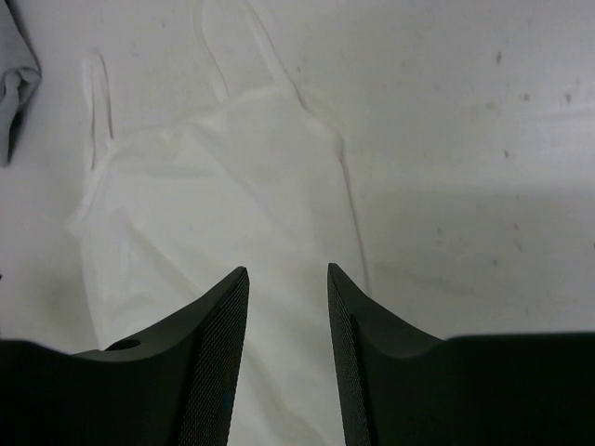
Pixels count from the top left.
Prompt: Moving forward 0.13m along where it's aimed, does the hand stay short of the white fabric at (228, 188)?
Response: no

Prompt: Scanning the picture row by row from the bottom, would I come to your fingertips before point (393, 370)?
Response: no

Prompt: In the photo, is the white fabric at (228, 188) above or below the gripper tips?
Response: above

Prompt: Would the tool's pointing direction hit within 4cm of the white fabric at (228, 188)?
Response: no

